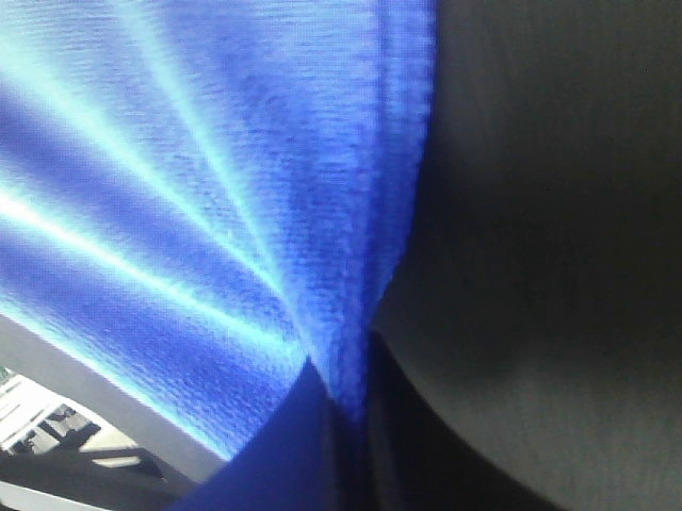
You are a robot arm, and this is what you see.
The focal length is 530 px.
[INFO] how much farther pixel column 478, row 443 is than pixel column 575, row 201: 1.8 inches.
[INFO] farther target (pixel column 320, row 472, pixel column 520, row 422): Pixel column 520, row 422.
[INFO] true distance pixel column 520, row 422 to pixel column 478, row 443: 0.7 inches.
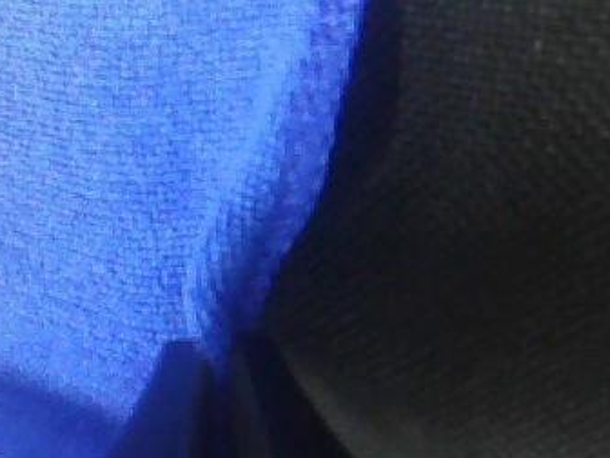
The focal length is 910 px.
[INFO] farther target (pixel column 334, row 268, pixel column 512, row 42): Pixel column 334, row 268.
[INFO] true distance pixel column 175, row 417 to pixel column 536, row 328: 1.7 inches.
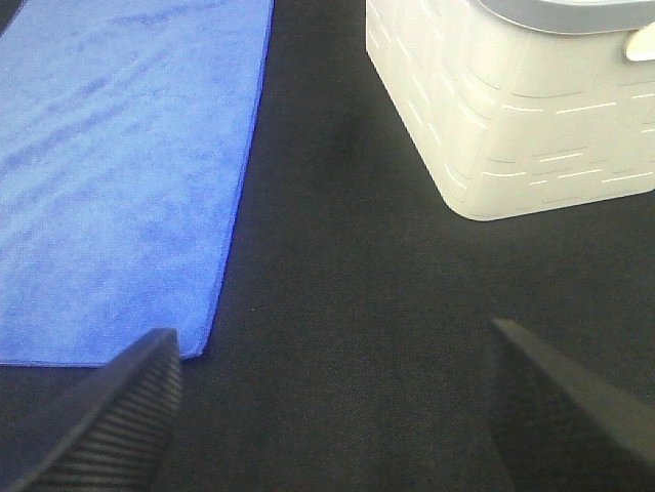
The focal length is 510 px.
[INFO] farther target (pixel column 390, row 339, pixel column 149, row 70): Pixel column 149, row 70.
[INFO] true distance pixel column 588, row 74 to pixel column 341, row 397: 10.1 inches.
